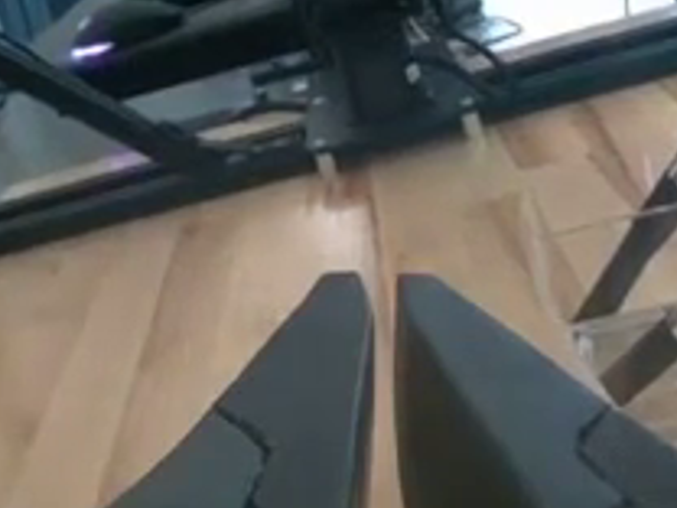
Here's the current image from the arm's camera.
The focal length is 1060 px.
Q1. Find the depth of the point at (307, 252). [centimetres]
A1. Depth: 63.9 cm.

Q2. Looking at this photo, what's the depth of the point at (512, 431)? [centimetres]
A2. That's 7.6 cm.

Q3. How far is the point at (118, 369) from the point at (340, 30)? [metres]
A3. That's roughly 0.298 m.

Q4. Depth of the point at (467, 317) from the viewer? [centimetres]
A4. Roughly 9.5 cm from the viewpoint.

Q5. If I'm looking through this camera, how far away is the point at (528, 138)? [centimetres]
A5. I'd say 70.7 cm.

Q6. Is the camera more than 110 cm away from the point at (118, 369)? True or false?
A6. False.

